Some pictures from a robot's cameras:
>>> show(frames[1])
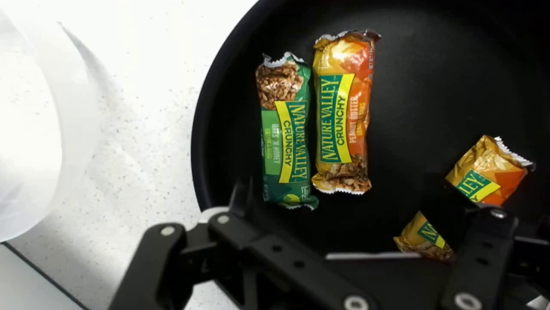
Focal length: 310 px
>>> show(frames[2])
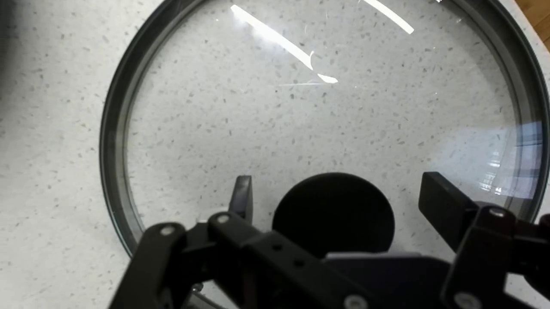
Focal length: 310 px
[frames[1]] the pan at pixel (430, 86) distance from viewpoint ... 9.5 inches
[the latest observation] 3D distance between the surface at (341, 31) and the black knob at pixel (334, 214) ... 4.2 inches
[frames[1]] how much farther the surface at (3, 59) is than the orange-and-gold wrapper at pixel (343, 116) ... 1.9 inches
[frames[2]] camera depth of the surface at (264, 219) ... 8.8 inches
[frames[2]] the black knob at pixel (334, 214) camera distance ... 5.9 inches
